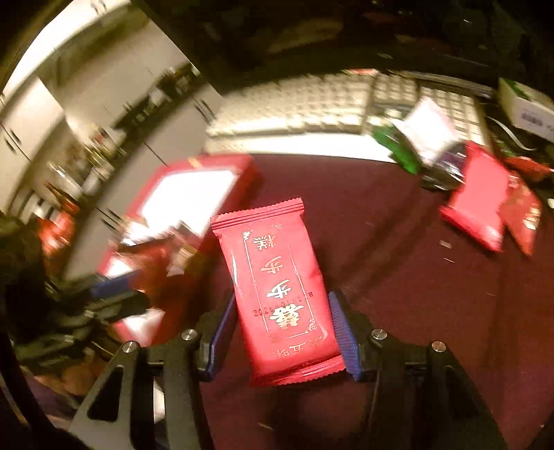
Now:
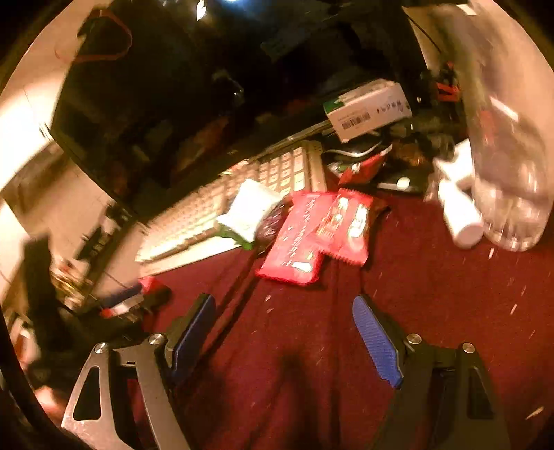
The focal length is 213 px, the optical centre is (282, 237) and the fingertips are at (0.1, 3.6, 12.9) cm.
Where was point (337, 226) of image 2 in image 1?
[518, 209]
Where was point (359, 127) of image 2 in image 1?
[531, 126]
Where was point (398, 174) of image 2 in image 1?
[546, 191]
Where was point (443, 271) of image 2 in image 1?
out of view
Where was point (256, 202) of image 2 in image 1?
[437, 129]
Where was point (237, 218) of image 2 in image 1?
[418, 134]
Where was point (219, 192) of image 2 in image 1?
[362, 89]
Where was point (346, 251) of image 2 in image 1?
[521, 237]
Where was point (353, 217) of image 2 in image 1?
[528, 209]
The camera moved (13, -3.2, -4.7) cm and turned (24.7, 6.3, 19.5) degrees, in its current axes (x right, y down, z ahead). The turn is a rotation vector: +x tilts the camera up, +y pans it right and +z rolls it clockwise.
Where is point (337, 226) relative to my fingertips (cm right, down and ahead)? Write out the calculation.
In image 1: (518, 209)
Lens distortion: too large to triangulate
Depth by eye ≈ 17.3 cm
Right of the camera = (x - centre x) · depth / focal length = (337 - 282) · 17.3 / 213 = 4.5 cm
Down from the camera = (y - centre y) · depth / focal length = (226 - 237) · 17.3 / 213 = -0.9 cm
From the fingertips = (right, down, depth) - fingertips = (4.5, -0.9, 17.3) - (0.1, 3.6, 12.9) = (4.4, -4.5, 4.4) cm
Would closing now pinch that exact spot? no
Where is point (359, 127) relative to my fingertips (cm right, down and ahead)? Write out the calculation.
In image 1: (531, 126)
Lens distortion: too large to triangulate
Depth by eye ≈ 21.7 cm
Right of the camera ≈ 9.1 cm
Down from the camera ≈ -13.0 cm
From the fingertips = (right, down, depth) - fingertips = (9.1, -13.0, 21.7) - (0.1, 3.6, 12.9) = (9.0, -16.6, 8.8) cm
Would closing now pinch that exact spot? no
